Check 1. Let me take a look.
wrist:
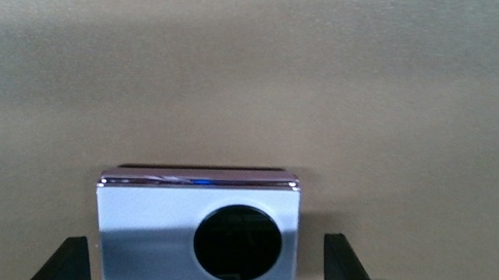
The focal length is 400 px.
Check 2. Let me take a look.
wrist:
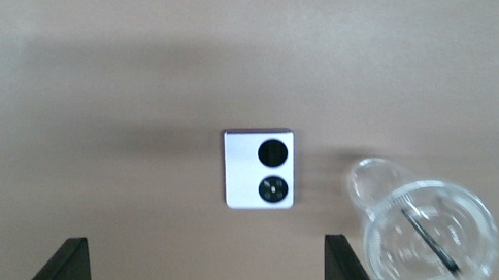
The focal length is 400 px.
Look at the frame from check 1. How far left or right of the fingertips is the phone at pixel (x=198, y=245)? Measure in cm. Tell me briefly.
0.2 centimeters left, roughly.
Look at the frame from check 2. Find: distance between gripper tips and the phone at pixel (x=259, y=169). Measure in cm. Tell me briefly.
The gap is 27.4 centimeters.
